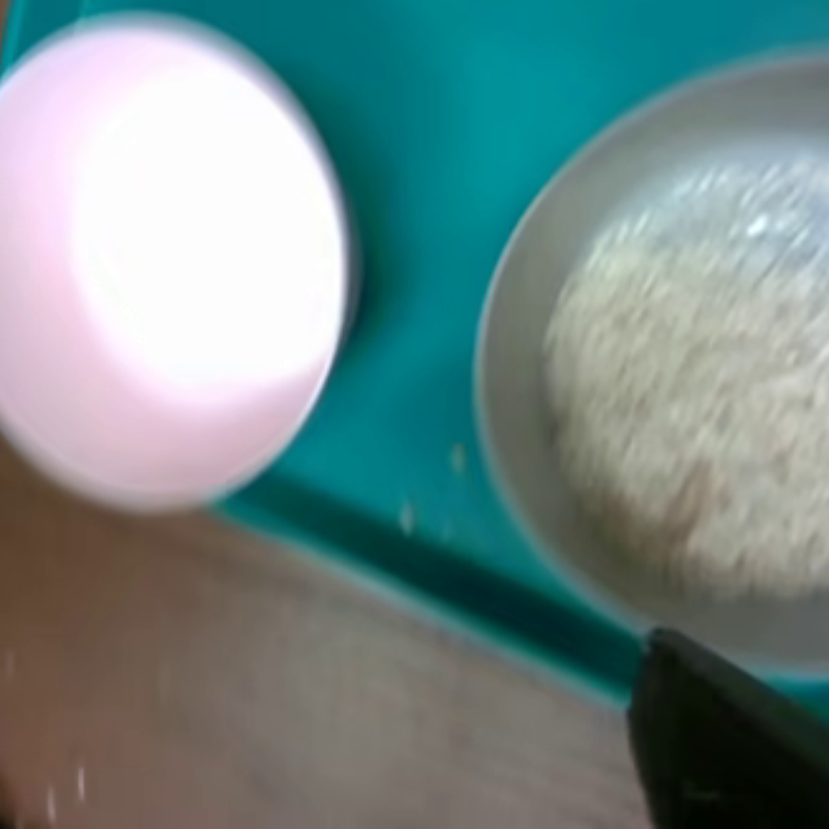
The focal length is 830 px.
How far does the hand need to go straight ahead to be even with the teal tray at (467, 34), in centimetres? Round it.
approximately 16 centimetres
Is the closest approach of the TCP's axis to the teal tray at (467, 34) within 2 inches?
nope
